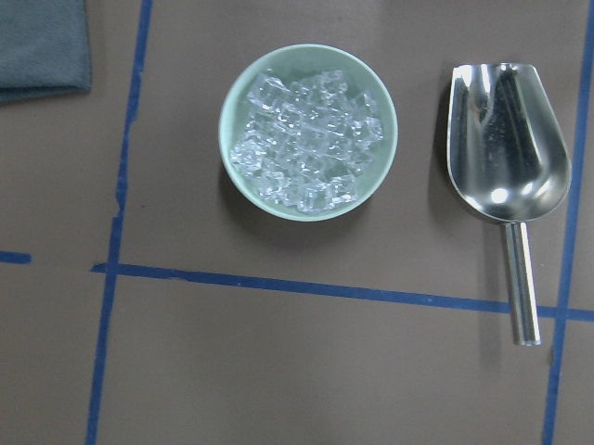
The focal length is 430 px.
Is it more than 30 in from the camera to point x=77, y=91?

no

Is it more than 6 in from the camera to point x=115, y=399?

yes

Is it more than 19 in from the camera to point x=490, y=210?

no

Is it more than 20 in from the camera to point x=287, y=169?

no

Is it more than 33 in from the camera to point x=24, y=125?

no

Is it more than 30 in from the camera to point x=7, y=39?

no

